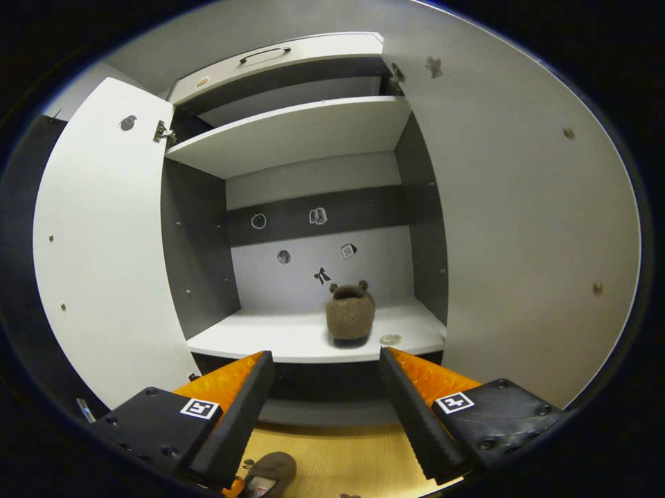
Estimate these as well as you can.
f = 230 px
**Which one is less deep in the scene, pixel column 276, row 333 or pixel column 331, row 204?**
Pixel column 276, row 333.

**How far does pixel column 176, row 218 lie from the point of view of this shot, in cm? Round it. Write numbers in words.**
Thirty-seven centimetres.

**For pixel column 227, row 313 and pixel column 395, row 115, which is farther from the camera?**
Pixel column 227, row 313.

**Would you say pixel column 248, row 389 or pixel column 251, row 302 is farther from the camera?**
Pixel column 251, row 302.

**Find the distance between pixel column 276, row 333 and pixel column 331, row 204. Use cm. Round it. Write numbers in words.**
Thirty-seven centimetres.

